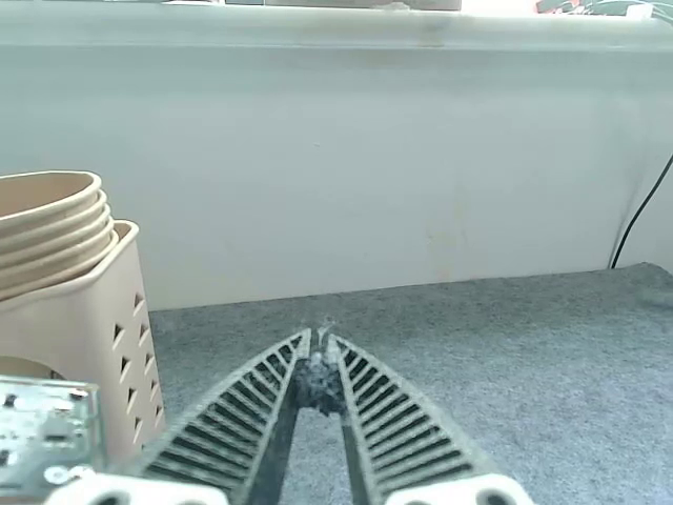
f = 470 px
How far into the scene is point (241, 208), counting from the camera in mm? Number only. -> 451
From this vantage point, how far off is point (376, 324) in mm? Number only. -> 446
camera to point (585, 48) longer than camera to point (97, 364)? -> Yes.
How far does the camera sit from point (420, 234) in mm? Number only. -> 499
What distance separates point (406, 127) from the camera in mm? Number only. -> 449
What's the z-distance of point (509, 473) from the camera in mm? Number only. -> 286
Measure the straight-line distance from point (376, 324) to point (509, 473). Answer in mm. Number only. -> 187
